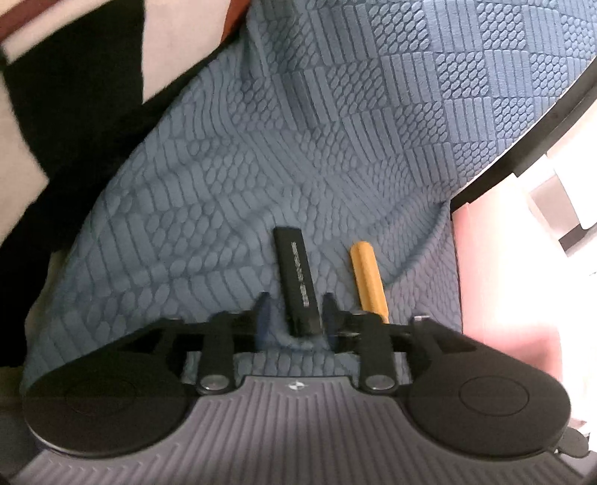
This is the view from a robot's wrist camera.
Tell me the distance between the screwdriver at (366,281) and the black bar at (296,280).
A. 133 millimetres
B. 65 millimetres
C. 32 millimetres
B

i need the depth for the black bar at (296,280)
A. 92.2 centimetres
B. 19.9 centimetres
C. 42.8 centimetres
B

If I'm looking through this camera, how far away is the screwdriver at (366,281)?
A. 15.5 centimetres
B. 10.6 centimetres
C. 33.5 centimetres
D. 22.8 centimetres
D

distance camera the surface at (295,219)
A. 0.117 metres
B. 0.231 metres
B

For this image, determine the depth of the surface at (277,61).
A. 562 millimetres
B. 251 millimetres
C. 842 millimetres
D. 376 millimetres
B

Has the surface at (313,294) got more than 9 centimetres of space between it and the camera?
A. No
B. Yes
B

